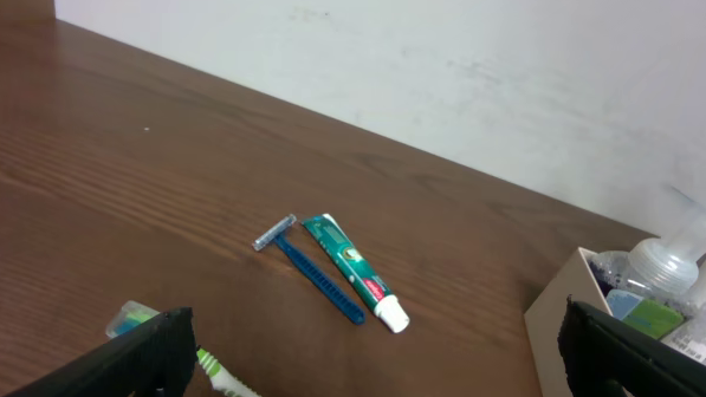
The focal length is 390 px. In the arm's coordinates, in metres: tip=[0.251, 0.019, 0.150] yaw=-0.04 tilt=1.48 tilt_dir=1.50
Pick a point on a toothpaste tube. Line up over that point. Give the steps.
Toothpaste tube: pixel (374, 292)
Spot straight below the gripper: below the image
Offset right in the image ≈ 0.057 m
Offset up in the image ≈ 0.157 m
Image right, in the arm's axes = (cos(yaw), sin(yaw)) = (cos(-0.04), sin(-0.04)) = (0.999, -0.040)
Image up, in the arm's axes = (-sin(yaw), cos(yaw)) = (0.040, 0.999)
Move = offset right * image right + offset up * image up = 0.057 * (0.999, -0.040) + 0.157 * (0.040, 0.999) = (0.063, 0.155) m
New position = tip + move = (0.251, 0.019) + (0.063, 0.155) = (0.314, 0.174) m
Length of the move = sqrt(0.063^2 + 0.155^2) = 0.167 m
Lined up to begin with (within 0.02 m)? 0.167 >= 0.02, so no
